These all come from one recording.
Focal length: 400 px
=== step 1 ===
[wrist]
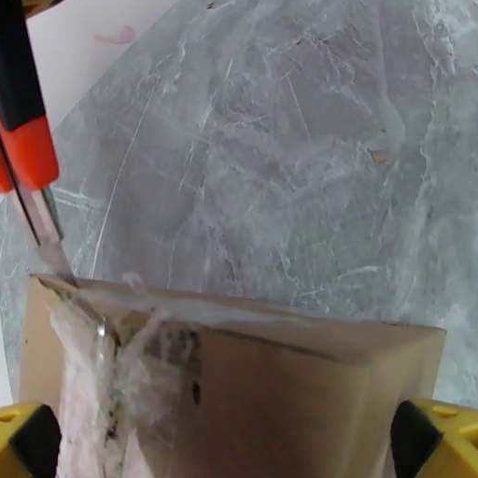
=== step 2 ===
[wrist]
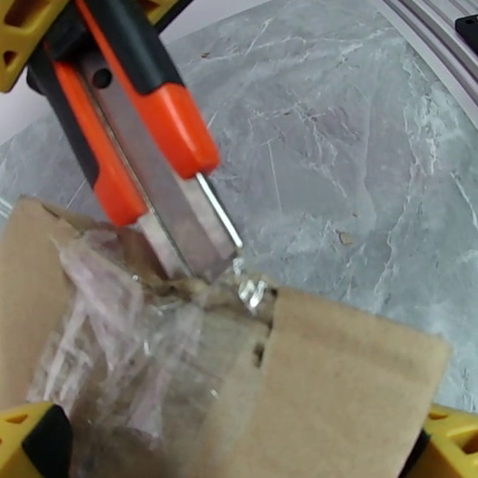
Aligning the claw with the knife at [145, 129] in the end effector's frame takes one inch left and three inches up.
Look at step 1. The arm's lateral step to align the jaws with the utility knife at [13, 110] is two inches left.
